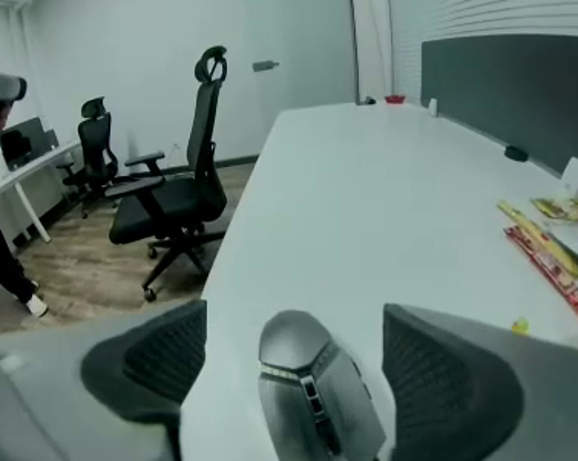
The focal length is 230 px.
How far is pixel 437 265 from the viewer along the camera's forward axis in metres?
0.219

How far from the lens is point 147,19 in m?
1.448

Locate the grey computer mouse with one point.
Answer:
(316,406)

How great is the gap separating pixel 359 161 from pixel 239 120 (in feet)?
6.515

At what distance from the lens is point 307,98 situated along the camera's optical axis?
1886 mm

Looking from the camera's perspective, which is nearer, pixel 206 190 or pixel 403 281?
pixel 403 281

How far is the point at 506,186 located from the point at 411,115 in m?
0.518

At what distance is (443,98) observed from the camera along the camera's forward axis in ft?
1.897

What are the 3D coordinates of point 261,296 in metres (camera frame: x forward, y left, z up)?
(0.233, 0.028, -0.067)

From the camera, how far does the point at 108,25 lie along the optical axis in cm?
144.1

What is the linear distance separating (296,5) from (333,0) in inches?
12.54

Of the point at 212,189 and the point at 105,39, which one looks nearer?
the point at 212,189

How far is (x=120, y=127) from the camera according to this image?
2.160m

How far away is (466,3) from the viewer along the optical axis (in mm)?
349

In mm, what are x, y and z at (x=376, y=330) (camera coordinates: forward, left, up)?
(185, -72, -85)

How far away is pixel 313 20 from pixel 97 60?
2.353 metres

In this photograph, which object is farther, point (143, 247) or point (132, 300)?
point (143, 247)

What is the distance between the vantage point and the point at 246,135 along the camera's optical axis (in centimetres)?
217.9
